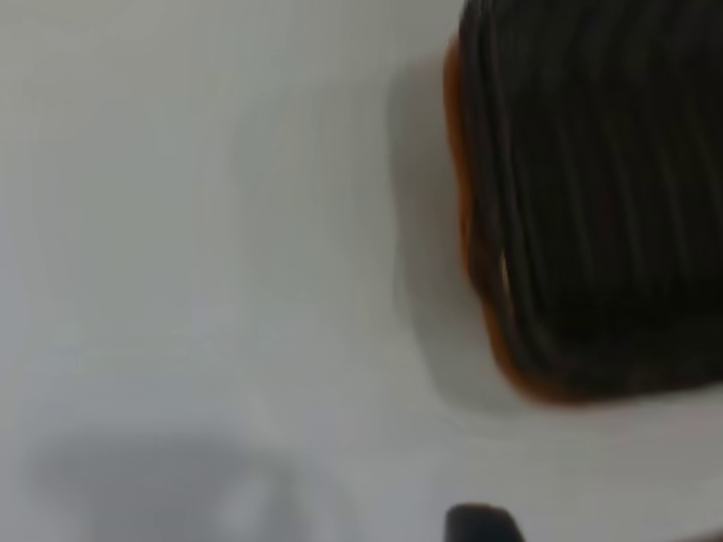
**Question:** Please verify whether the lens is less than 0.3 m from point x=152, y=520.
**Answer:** no

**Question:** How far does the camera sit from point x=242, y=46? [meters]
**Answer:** 0.591 m

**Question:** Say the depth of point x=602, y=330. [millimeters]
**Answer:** 498 mm

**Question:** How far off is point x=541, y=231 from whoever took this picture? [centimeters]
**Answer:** 53.6 cm

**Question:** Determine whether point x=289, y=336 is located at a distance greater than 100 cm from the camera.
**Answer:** no

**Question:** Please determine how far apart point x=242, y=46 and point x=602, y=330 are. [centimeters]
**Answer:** 25.2 cm

